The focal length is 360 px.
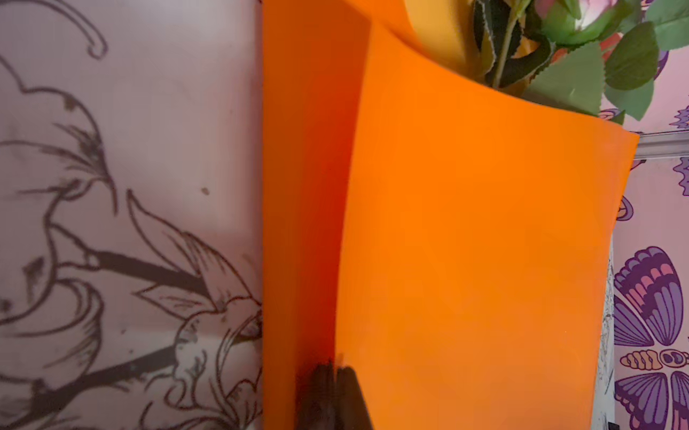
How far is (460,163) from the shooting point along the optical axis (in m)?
0.137

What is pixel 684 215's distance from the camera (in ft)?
2.088

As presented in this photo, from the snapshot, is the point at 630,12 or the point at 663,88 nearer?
the point at 630,12

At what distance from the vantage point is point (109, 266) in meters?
0.071

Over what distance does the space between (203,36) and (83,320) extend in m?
0.063

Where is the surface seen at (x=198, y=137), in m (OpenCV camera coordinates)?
(-0.035, -0.018, 0.084)

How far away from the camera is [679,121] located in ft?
1.974

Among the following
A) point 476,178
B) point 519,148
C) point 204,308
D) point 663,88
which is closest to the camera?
point 204,308

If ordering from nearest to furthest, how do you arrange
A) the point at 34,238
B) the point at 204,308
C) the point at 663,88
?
the point at 34,238, the point at 204,308, the point at 663,88

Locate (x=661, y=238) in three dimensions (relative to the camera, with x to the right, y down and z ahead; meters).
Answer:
(0.552, 0.036, 0.651)

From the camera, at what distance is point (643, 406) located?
25.01 inches

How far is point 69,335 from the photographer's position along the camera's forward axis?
0.067 metres

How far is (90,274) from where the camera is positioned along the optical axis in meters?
0.069

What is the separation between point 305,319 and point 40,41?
3.20 inches

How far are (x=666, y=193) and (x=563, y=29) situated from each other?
653mm

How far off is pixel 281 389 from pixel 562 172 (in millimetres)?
185

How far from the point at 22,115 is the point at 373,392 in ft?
0.376

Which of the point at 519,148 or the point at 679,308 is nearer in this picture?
the point at 519,148

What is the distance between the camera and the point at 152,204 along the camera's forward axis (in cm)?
7.7

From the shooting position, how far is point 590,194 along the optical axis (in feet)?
0.753

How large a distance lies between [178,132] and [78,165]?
0.81 inches

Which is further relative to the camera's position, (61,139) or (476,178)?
(476,178)

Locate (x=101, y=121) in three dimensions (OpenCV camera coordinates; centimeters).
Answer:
(-4.8, -1.8, 6.9)
